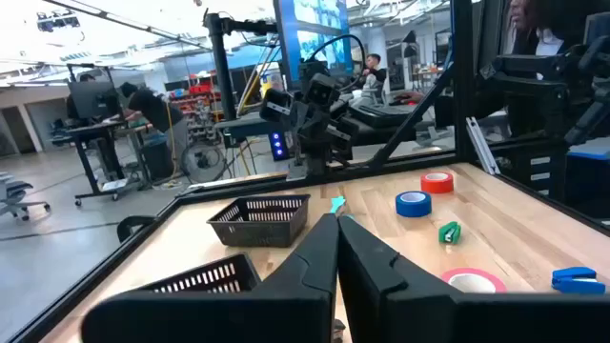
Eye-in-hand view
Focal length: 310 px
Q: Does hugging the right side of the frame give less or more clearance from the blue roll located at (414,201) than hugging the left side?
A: Less.
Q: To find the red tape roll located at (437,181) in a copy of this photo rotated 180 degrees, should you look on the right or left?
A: Left.
